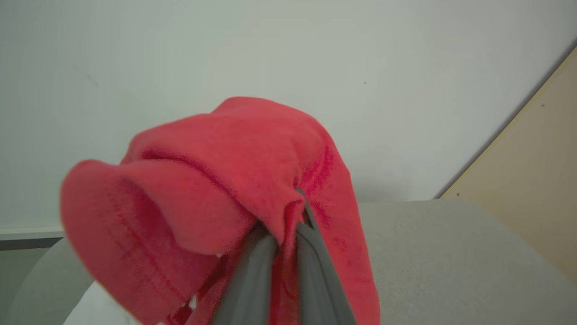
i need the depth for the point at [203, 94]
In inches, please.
15.3
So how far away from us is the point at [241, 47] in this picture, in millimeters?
359
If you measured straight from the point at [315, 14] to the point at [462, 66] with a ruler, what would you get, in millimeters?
389
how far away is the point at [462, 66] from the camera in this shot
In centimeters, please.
49.8
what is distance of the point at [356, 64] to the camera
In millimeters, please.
431
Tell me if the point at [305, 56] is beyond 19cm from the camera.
Yes.
